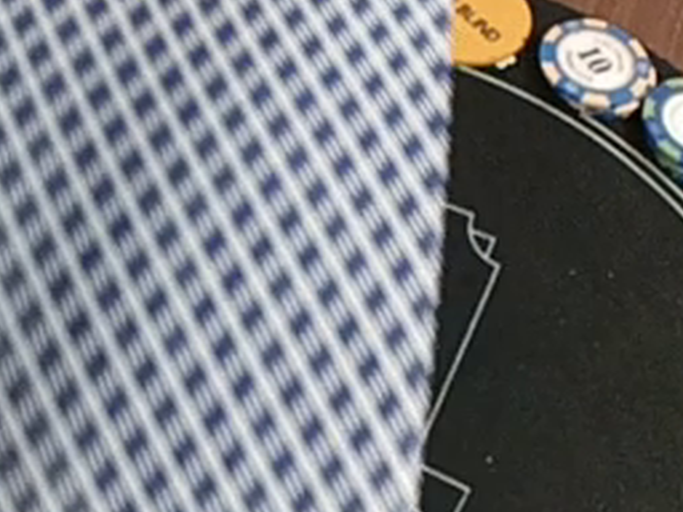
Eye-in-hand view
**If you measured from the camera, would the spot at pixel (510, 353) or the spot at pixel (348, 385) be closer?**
the spot at pixel (348, 385)

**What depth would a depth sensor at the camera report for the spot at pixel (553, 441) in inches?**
approximately 10.0in

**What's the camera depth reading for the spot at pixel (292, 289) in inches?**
approximately 2.9in

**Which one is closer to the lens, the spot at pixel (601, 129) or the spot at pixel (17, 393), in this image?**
the spot at pixel (17, 393)

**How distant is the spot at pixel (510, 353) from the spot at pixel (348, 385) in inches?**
approximately 8.0in

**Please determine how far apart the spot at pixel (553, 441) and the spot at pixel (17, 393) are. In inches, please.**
approximately 8.3in

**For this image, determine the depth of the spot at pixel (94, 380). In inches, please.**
approximately 2.6in

